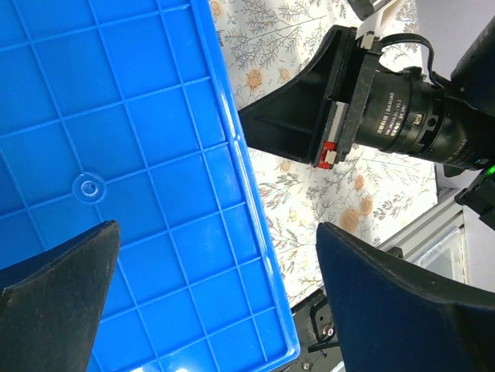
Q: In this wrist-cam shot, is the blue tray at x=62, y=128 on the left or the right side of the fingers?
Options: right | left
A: left
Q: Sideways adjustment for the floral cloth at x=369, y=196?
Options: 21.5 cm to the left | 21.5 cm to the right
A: 21.5 cm to the right
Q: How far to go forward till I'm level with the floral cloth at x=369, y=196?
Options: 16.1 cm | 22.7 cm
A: 22.7 cm
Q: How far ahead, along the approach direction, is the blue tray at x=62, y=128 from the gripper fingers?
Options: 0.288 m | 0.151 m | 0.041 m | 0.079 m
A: 0.079 m
